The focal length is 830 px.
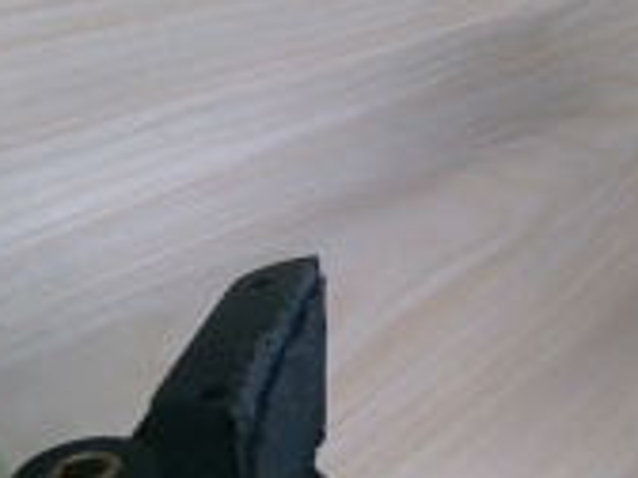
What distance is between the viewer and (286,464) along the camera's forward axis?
8.2cm

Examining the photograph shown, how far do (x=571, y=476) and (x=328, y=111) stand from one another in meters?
0.145

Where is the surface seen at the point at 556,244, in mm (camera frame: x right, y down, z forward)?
(87, 2, 295)

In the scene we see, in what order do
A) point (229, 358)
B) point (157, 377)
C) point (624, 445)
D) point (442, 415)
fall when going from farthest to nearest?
point (624, 445), point (442, 415), point (157, 377), point (229, 358)

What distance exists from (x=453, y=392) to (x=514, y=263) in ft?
0.187

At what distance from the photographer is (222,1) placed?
0.933 feet

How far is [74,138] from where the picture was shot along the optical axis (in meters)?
0.244

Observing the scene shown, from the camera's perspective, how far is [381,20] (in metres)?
0.308

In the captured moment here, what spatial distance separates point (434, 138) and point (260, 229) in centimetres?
7.9

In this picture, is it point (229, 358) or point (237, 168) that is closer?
point (229, 358)

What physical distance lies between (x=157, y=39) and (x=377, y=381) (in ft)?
0.412

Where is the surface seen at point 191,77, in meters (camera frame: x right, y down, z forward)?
(-0.038, -0.050, 0.267)

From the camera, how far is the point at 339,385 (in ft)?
0.790

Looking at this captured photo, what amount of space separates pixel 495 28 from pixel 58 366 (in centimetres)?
21.2

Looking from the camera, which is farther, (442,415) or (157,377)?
(442,415)

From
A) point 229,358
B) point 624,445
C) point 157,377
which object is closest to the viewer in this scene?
point 229,358

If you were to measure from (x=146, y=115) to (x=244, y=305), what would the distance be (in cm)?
17.7

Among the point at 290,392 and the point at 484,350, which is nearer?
the point at 290,392

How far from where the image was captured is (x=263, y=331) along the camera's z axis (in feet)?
0.272

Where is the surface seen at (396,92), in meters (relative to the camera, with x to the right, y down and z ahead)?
(0.029, -0.052, 0.296)

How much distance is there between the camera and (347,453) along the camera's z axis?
0.232m

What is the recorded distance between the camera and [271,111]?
0.272m

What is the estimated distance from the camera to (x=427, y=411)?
247mm
